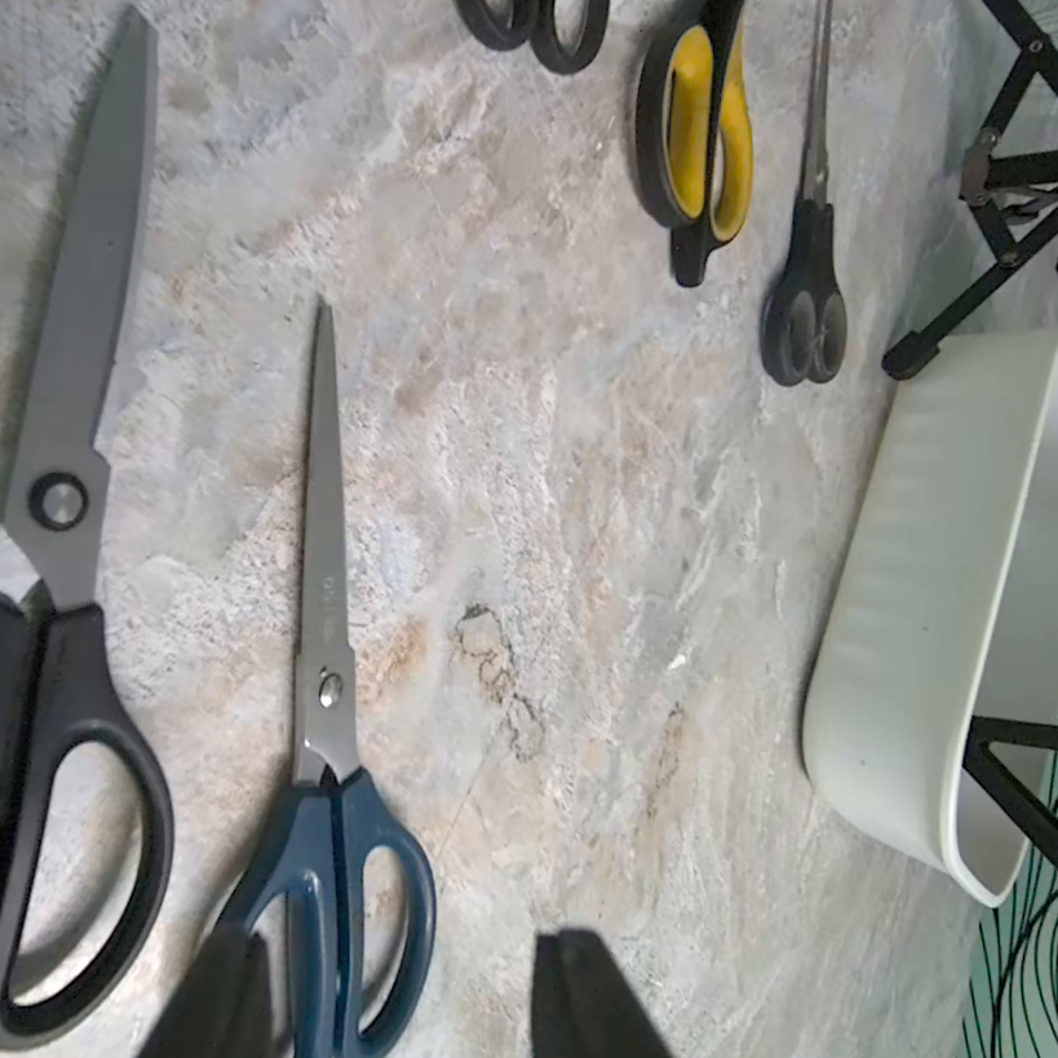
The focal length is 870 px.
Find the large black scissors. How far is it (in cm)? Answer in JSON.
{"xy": [9, 696], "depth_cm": 14.6}
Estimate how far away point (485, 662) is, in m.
0.24
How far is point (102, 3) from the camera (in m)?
0.15
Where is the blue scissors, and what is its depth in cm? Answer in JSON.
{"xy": [328, 826], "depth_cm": 19.8}
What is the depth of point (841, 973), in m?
0.46
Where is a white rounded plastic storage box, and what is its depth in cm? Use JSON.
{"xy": [965, 578], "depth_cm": 36.6}
